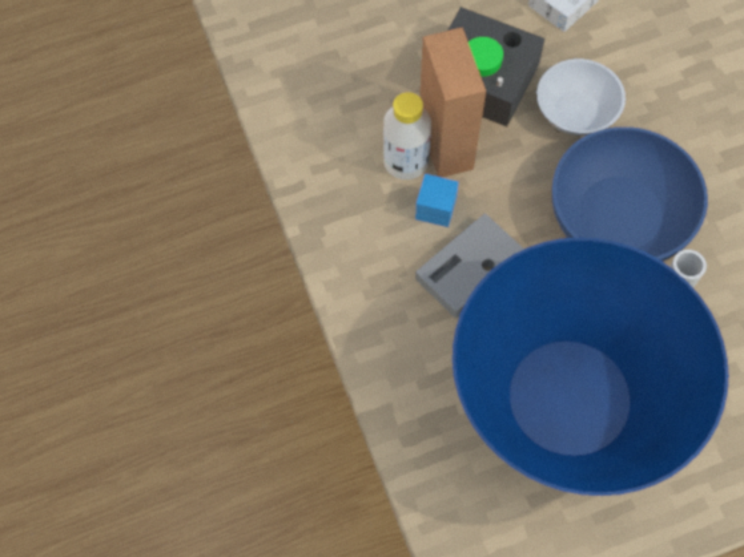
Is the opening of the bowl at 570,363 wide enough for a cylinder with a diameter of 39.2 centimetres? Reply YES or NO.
NO

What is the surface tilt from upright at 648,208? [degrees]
90

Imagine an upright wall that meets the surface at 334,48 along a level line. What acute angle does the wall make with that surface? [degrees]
90

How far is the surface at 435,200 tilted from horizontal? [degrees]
1

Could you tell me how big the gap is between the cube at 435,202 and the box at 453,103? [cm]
1.8

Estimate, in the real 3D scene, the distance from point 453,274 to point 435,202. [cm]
8.0

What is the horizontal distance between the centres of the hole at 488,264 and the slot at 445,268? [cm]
4.5

